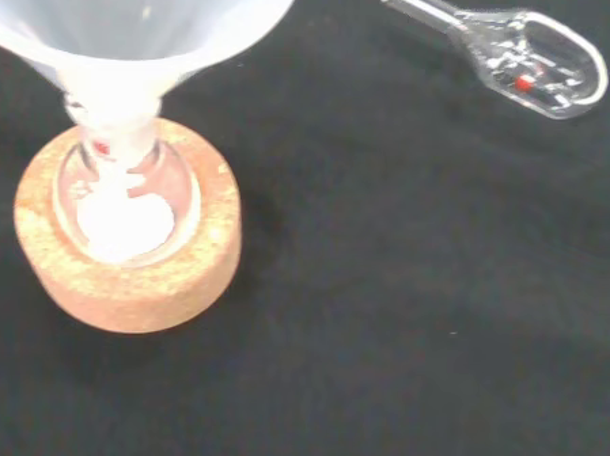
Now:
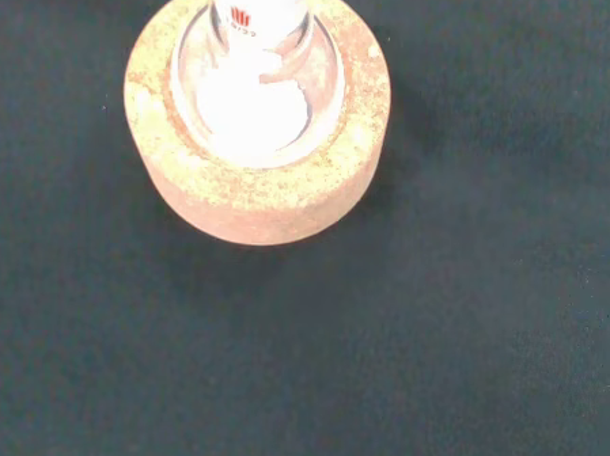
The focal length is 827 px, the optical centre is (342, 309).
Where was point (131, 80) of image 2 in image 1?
[20, 206]
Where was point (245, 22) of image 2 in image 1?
[105, 151]
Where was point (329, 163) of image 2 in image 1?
[192, 258]
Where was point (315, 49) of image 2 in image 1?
[170, 168]
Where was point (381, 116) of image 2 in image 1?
[232, 218]
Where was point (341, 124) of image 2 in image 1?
[200, 227]
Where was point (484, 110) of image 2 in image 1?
[322, 209]
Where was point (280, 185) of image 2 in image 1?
[152, 278]
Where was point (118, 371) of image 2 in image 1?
[24, 452]
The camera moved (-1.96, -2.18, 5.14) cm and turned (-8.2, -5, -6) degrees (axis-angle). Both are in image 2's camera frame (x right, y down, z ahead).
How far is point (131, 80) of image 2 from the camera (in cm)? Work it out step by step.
Same point in image 1: (20, 206)
Lens distortion: small
Without the rotation = (20, 206) rotated by (8.2, 5, 6) degrees = (111, 58)
Parallax in y = 58 - 80 = -22 px
Pixels from centre = 58 - 309 = -251 px
Depth = (focal length * move down - pixels from centre * move ahead) / parallax = (827 * (-2.18) - (-251) * 5.14) / (-22) = (-1802.86 - (-1290.14)) / (-22) = -512.72 / (-22) = 23.3 cm
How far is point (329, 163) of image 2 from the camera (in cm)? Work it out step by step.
Same point in image 1: (192, 258)
Lens distortion: small
Without the rotation = (192, 258) rotated by (8.2, 5, 6) degrees = (276, 127)
Parallax in x = 276 - 329 = -53 px
Pixels from centre = 276 - 342 = -66 px
Depth = (focal length * move right - pixels from centre * move ahead) / parallax = (827 * (-1.96) - (-66) * 5.14) / (-53) = (-1620.92 - (-339.24)) / (-53) = -1281.68 / (-53) = 24.2 cm
